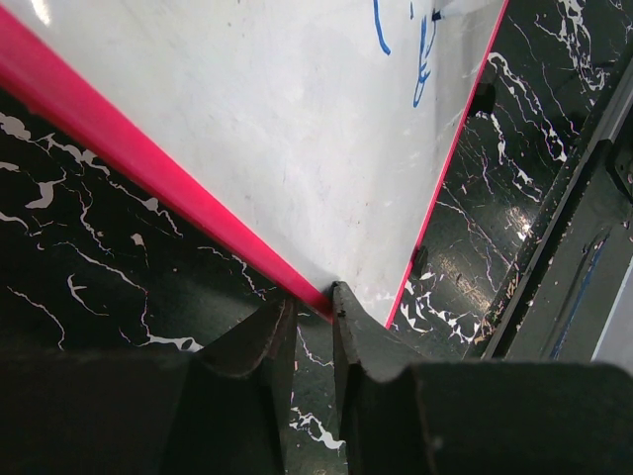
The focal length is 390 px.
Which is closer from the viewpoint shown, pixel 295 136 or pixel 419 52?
pixel 295 136

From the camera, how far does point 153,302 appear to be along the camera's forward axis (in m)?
0.213

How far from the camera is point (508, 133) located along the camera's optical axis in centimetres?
35.1

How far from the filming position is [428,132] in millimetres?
211

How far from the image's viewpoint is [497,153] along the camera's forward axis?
1.130 ft

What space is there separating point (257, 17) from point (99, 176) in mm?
162

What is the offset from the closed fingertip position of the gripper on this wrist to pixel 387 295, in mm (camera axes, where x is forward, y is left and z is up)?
(78, -43, -13)

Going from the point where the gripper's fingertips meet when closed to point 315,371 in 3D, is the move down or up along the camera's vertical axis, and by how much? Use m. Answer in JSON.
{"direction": "down", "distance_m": 0.069}

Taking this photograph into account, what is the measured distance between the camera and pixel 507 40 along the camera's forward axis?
351 millimetres

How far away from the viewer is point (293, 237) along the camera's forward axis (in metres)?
0.111

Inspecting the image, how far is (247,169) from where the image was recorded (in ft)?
0.277

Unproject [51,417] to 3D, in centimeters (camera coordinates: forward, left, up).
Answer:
(3.0, 2.1, -1.4)

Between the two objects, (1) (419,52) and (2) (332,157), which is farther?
(1) (419,52)

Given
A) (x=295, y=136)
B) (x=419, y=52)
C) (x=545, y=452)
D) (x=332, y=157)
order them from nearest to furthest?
(x=545, y=452)
(x=295, y=136)
(x=332, y=157)
(x=419, y=52)

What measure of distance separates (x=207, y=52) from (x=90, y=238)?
0.168 meters

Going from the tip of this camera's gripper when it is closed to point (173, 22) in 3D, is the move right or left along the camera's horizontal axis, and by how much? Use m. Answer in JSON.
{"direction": "left", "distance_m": 0.021}

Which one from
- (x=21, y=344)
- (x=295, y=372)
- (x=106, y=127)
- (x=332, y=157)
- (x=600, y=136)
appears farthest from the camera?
(x=600, y=136)

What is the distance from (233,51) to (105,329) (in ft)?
0.595

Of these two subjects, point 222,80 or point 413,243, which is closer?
point 222,80

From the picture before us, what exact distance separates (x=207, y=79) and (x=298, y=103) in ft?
0.103

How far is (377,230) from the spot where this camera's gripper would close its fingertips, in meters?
0.048

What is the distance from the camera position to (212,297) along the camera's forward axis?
228 mm

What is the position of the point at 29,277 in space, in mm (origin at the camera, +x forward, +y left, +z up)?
(187, 142, -18)

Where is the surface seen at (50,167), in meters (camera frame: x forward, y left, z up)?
(0.191, 0.134, 0.037)

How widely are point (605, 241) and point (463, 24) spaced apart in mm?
338

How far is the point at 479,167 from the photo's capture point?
333 mm

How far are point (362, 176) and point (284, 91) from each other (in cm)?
6.2
